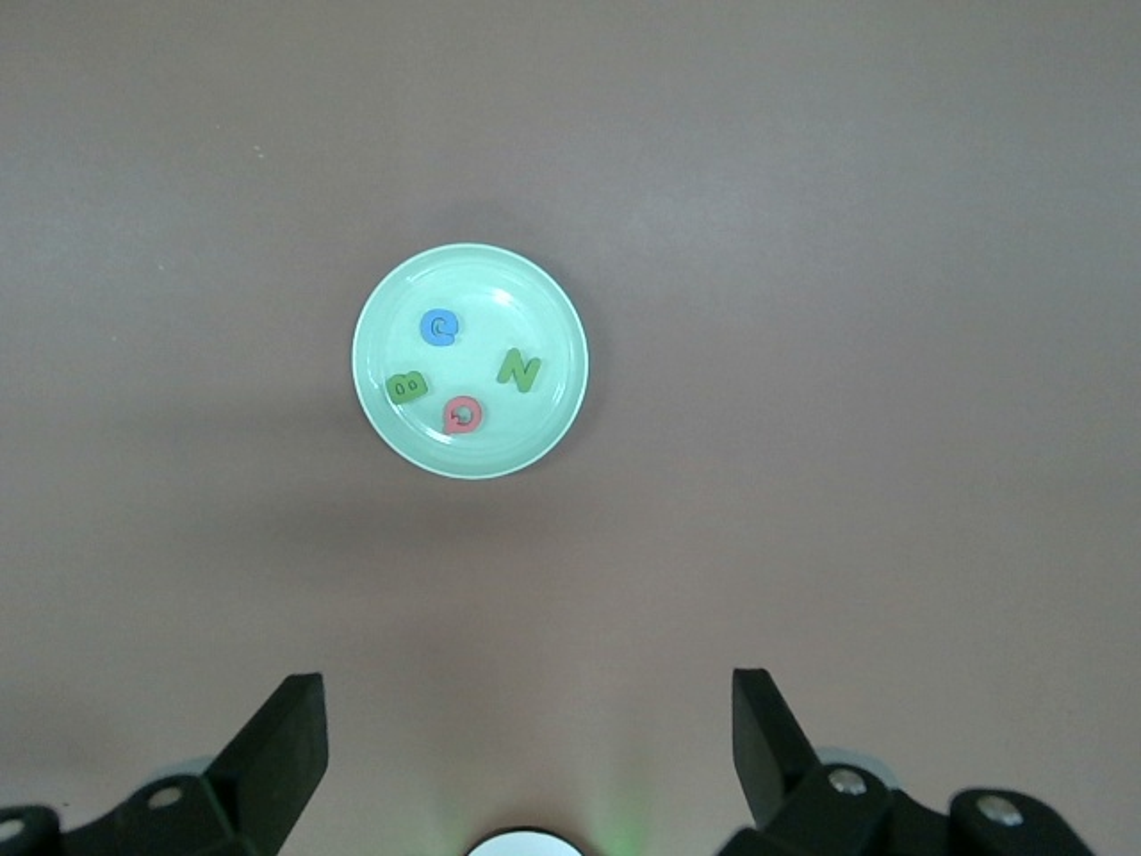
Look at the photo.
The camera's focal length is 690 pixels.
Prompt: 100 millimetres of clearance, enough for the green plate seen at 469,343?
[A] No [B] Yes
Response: [A] No

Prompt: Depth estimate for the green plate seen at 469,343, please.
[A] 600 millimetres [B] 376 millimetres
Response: [A] 600 millimetres

